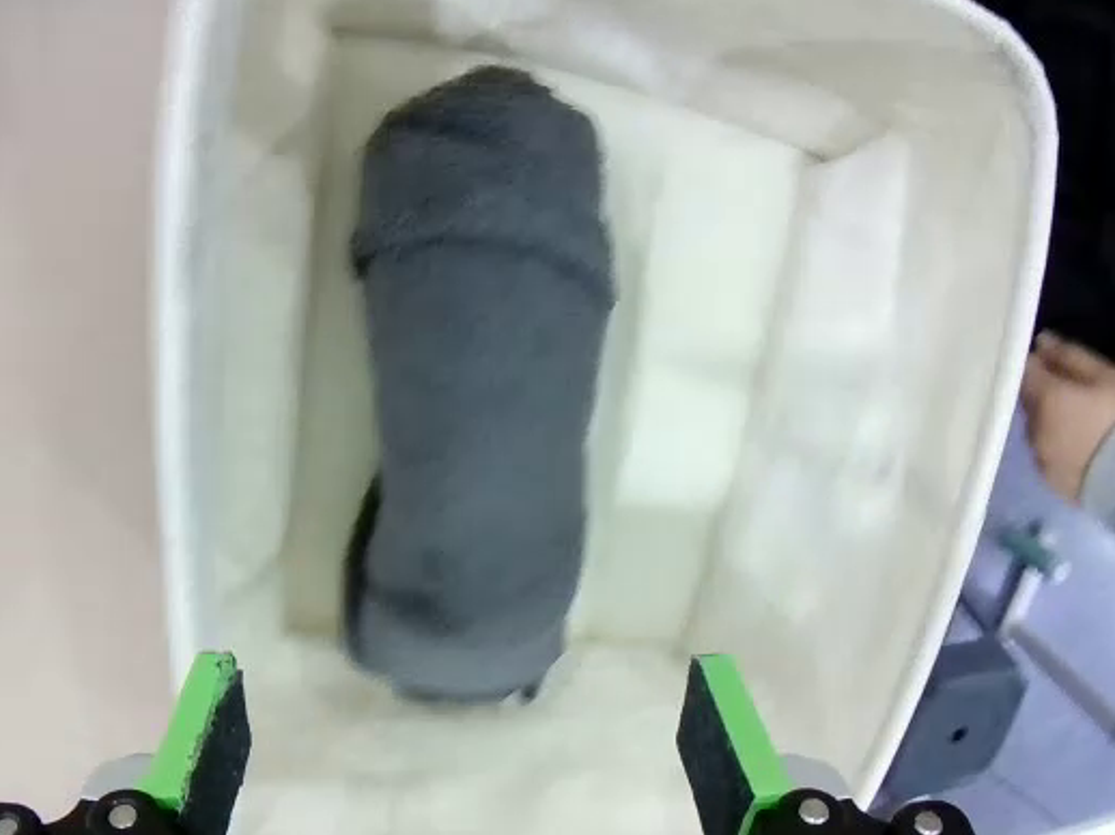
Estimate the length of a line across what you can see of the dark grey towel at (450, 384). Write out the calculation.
Actual size ≈ 6.8 cm
Edges: (372, 383), (596, 387)
Size in the image = √((596 − 372)² + (387 − 383)²) = 224 px
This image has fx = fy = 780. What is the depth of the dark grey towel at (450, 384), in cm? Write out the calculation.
Depth = focal length × actual size / size in the image = 780 × 6.8 / 224 = 23.7 cm
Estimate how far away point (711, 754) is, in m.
0.12
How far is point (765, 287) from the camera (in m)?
0.28
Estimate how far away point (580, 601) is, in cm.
33.0
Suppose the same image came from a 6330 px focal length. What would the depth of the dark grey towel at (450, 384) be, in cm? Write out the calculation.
Depth = focal length × actual size / size in the image = 6330 × 6.8 / 224 = 192.2 cm
